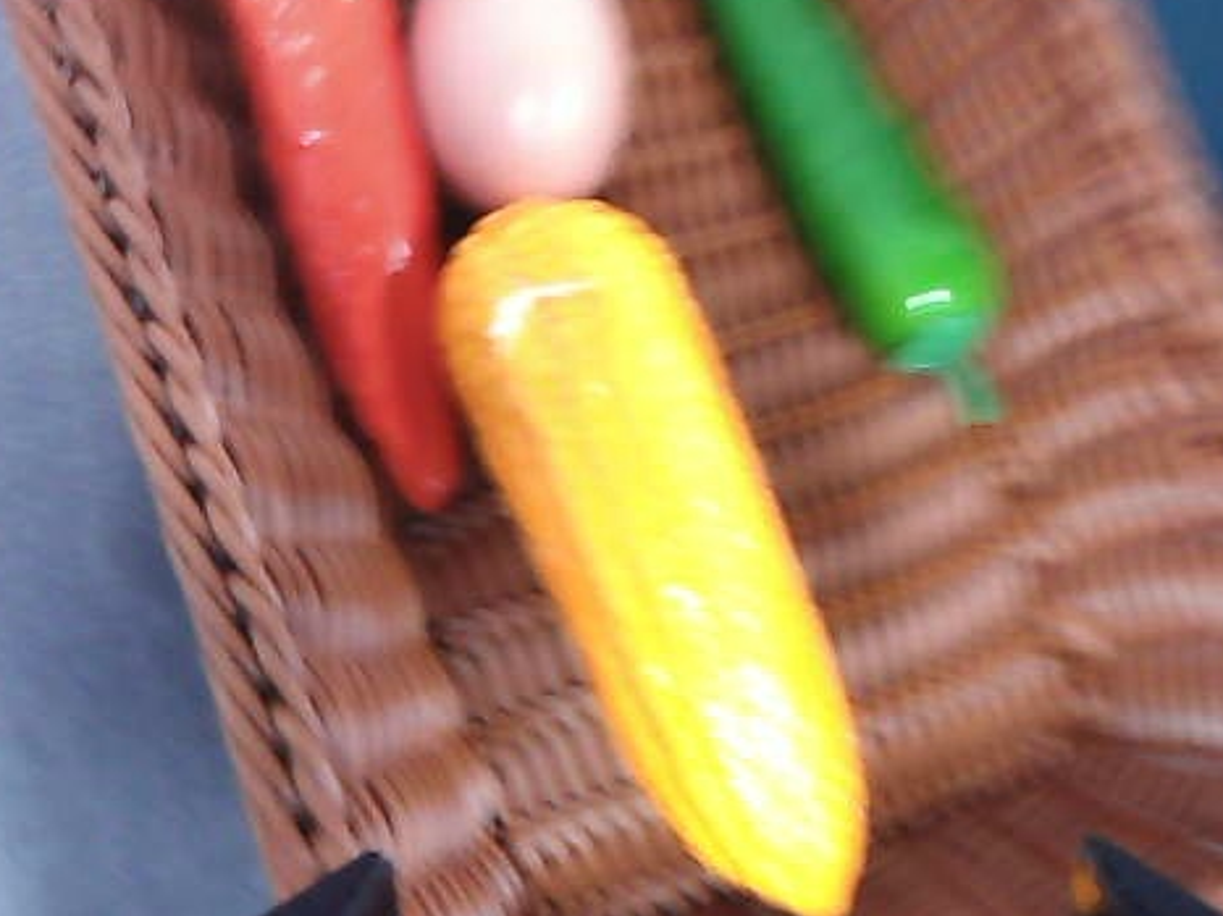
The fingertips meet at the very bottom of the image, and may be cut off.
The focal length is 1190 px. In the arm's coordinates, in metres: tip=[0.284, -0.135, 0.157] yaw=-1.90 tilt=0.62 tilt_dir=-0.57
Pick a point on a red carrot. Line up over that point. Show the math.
Red carrot: at (350, 200)
Going straight down, the gripper lands at: (644, 882)
Gap right in the image ≈ -0.061 m
Gap up in the image ≈ 0.125 m
Image right, in the arm's axes = (cos(yaw), sin(yaw)) = (cos(-1.90), sin(-1.90)) = (-0.323, -0.946)
Image up, in the arm's axes = (-sin(yaw), cos(yaw)) = (0.946, -0.323)
Move = gap right × image right + gap up × image up = -0.061 × (-0.323, -0.946) + 0.125 × (0.946, -0.323) = (0.138, 0.017) m
New position = tip + move = (0.284, -0.135) + (0.138, 0.017) = (0.422, -0.118) m
Distance to move = √(0.138² + 0.017²) = 0.139 m
Lined up before the move (within 0.02 m)? 0.139 ≥ 0.02, so no
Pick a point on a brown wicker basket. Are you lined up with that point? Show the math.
Brown wicker basket: at (1163, 618)
Going straight down, the gripper lands at: (644, 882)
Gap right in the image ≈ 0.106 m
Gap up in the image ≈ 0.054 m
Image right, in the arm's axes = (cos(yaw), sin(yaw)) = (cos(-1.90), sin(-1.90)) = (-0.323, -0.946)
Image up, in the arm's axes = (-sin(yaw), cos(yaw)) = (0.946, -0.323)
Move = gap right × image right + gap up × image up = 0.106 × (-0.323, -0.946) + 0.054 × (0.946, -0.323) = (0.017, -0.118) m
New position = tip + move = (0.284, -0.135) + (0.017, -0.118) = (0.301, -0.253) m
Distance to move = √(0.017² + (-0.118)²) = 0.119 m
Lined up (within 0.02 m)? 0.119 ≥ 0.02, so no
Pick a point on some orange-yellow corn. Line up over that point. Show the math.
Orange-yellow corn: at (652, 552)
Going straight down, the gripper lands at: (644, 882)
Gap right in the image ≈ -0.004 m
Gap up in the image ≈ 0.057 m
Image right, in the arm's axes = (cos(yaw), sin(yaw)) = (cos(-1.90), sin(-1.90)) = (-0.323, -0.946)
Image up, in the arm's axes = (-sin(yaw), cos(yaw)) = (0.946, -0.323)
Move = gap right × image right + gap up × image up = -0.004 × (-0.323, -0.946) + 0.057 × (0.946, -0.323) = (0.055, -0.015) m
New position = tip + move = (0.284, -0.135) + (0.055, -0.015) = (0.339, -0.150) m
Distance to move = √(0.055² + (-0.015)²) = 0.057 m
Lined up before the move (within 0.02 m)? 0.057 ≥ 0.02, so no
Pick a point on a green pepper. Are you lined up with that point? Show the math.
Green pepper: at (862, 182)
Going straight down, the gripper lands at: (644, 882)
Gap right in the image ≈ 0.040 m
Gap up in the image ≈ 0.142 m
Image right, in the arm's axes = (cos(yaw), sin(yaw)) = (cos(-1.90), sin(-1.90)) = (-0.323, -0.946)
Image up, in the arm's axes = (-sin(yaw), cos(yaw)) = (0.946, -0.323)
Move = gap right × image right + gap up × image up = 0.040 × (-0.323, -0.946) + 0.142 × (0.946, -0.323) = (0.121, -0.084) m
New position = tip + move = (0.284, -0.135) + (0.121, -0.084) = (0.405, -0.219) m
Distance to move = √(0.121² + (-0.084)²) = 0.147 m
Lined up (within 0.02 m)? 0.147 ≥ 0.02, so no
